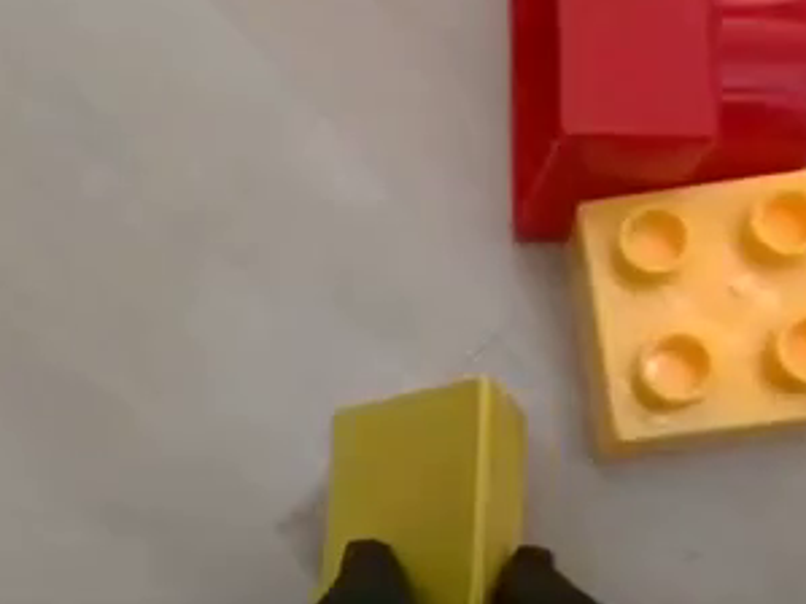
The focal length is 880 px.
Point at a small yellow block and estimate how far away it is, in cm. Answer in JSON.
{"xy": [427, 457], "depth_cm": 9.6}
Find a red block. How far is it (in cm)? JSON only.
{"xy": [680, 76], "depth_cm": 8.6}
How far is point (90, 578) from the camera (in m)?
0.103
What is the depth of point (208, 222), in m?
0.106
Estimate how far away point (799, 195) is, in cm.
9.1
